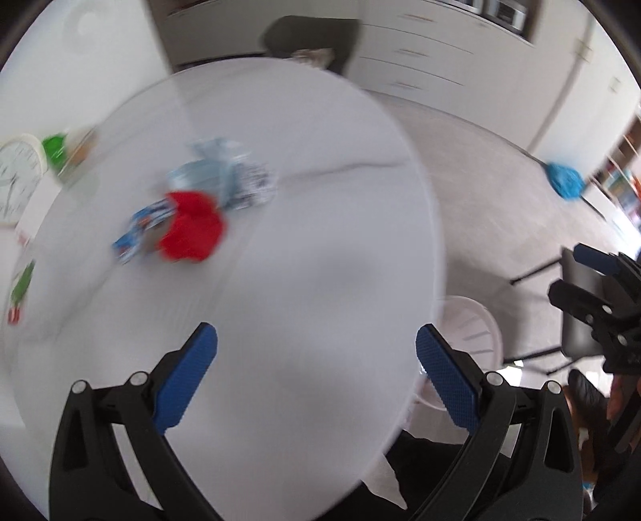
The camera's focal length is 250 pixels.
### Are the camera and the pale pink waste bin less than 10 inches apart? Reply YES or NO.
NO

### Tell me how far into the scene the blue-and-white packet sits, measured from the camera.
~10.7 inches

### Does this frame include the round white table? Reply YES or NO.
YES

### Next: depth of the point at (468, 215) minus depth of the point at (322, 384).
~37.5 inches

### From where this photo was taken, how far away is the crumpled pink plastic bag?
not in the image

### Depth reading at the point at (457, 272)?
~41.7 inches

